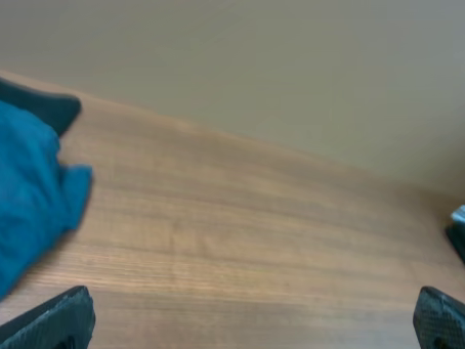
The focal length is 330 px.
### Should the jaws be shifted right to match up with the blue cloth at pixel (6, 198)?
No.

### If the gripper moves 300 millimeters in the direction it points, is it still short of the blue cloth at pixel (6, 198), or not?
No.

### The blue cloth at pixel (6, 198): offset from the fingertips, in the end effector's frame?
Left 225 millimeters, down 69 millimeters, forward 189 millimeters.

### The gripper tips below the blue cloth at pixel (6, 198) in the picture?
Yes.

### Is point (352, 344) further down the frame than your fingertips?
Yes.

